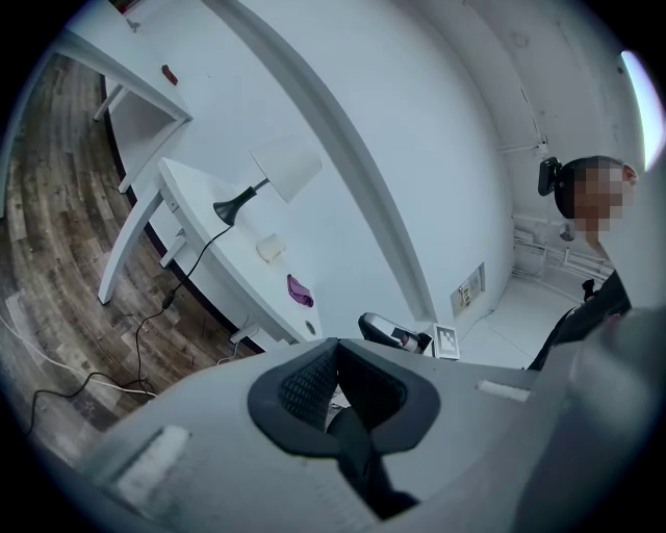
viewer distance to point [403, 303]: 1.256 m
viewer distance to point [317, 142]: 0.804 m
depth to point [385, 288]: 1.169 m
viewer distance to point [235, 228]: 0.483 m
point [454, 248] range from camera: 1.055 m
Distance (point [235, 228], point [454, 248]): 1.399 m
